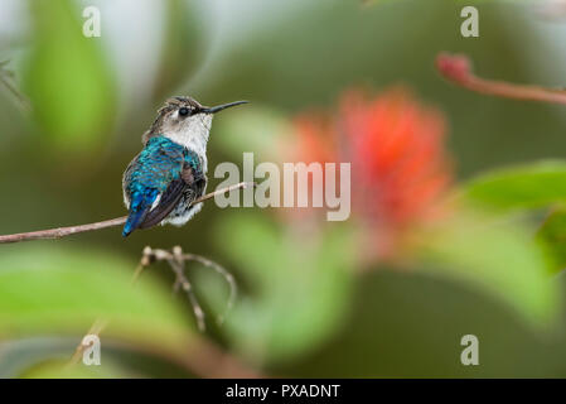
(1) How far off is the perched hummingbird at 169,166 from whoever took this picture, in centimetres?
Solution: 37.9
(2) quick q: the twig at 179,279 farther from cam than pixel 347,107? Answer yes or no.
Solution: No.
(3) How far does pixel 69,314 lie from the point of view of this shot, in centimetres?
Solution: 26.0
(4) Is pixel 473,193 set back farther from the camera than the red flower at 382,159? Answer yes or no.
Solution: No.
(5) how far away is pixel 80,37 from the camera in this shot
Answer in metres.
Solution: 0.316
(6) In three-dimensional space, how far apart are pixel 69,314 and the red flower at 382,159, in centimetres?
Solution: 15.8
